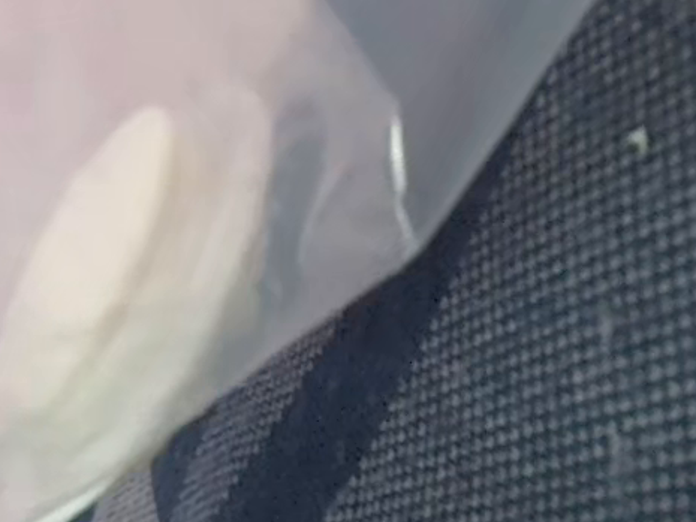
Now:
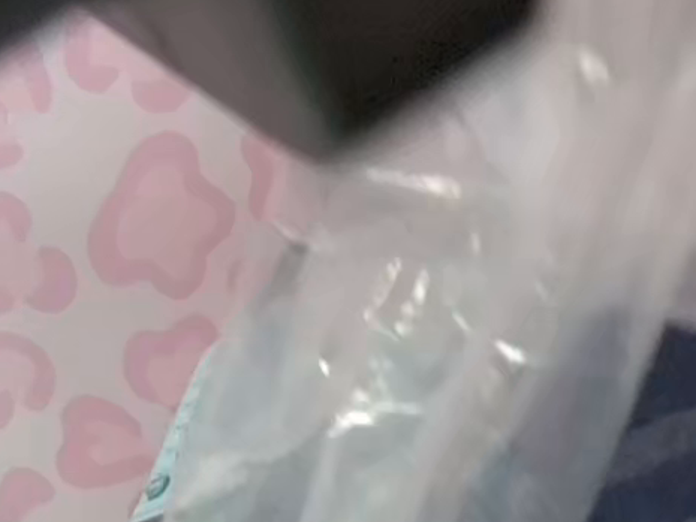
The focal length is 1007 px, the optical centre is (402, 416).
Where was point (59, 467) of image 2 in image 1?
out of view
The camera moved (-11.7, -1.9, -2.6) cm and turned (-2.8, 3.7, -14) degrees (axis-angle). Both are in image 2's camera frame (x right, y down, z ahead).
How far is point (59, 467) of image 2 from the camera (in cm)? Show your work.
In image 1: out of view, so can't triangulate
Depth ≈ 60.3 cm
